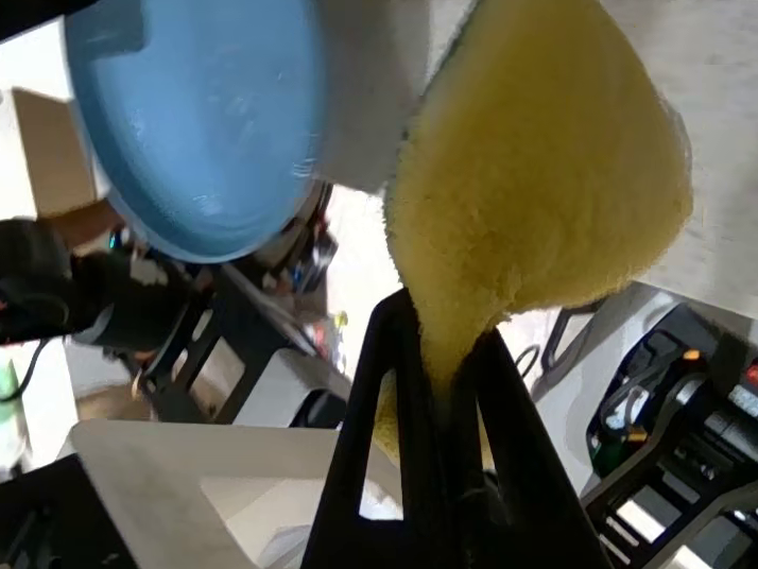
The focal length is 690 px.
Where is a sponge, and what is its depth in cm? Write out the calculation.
Pixel: (543, 161)
Endpoints: (386, 235), (648, 75)
Apparent size = sqrt((648 - 386)**2 + (235 - 75)**2) = 307 px
Actual size ~ 5.1 cm
Distance from the camera = focal length * actual size / apparent size = 690 * 5.1 / 307 = 11.5 cm
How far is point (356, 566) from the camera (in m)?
0.079
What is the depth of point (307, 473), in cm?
38.1
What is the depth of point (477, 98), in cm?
10.5
